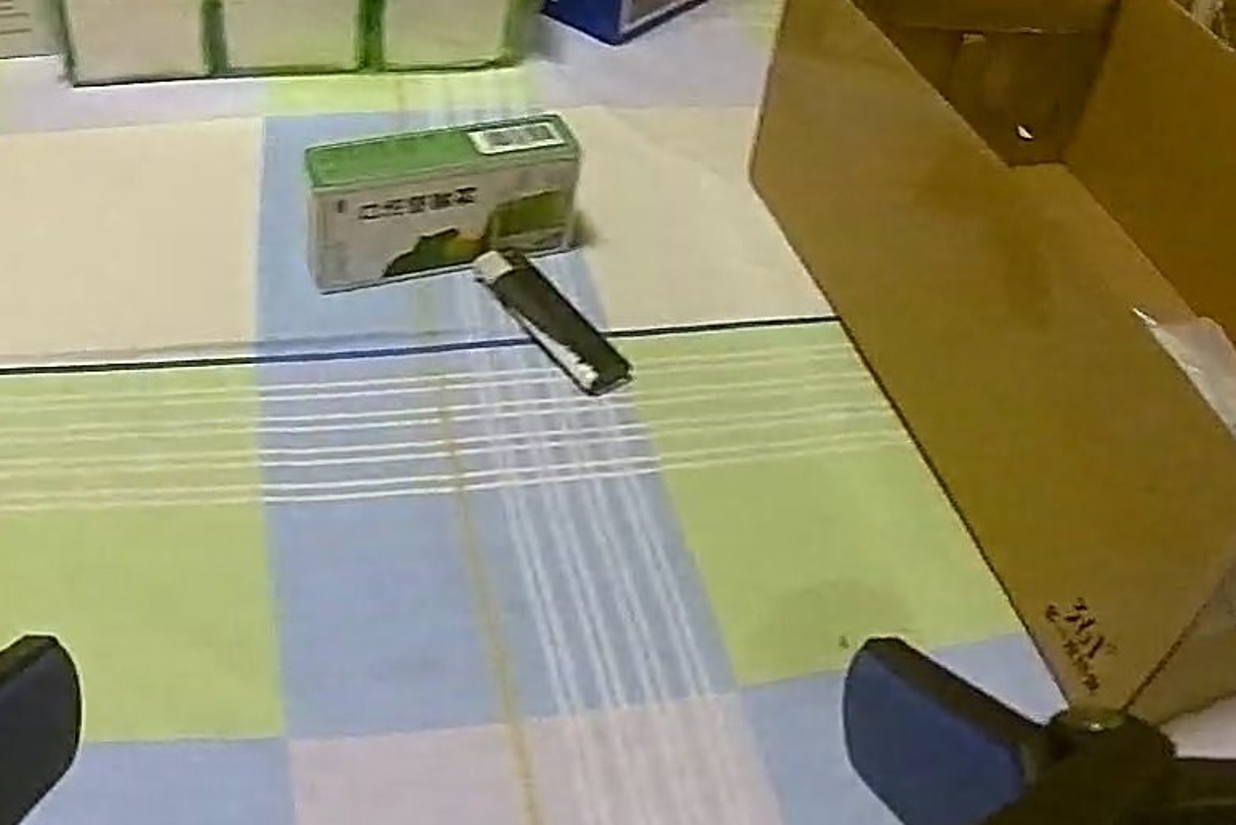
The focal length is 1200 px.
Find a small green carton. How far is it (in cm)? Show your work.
Pixel: (429, 197)
Endpoints: (310, 220), (575, 182)
Size in pixels = sqrt((575 - 310)^2 + (220 - 182)^2) = 268 px
True size: about 11.7 cm
Depth = focal length * true size / size in pixels = 1200 * 11.7 / 268 = 52.4 cm
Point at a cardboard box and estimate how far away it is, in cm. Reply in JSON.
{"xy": [990, 263], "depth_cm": 40.0}
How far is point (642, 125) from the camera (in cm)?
63.0
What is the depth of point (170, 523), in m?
0.420
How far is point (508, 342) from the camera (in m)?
0.502
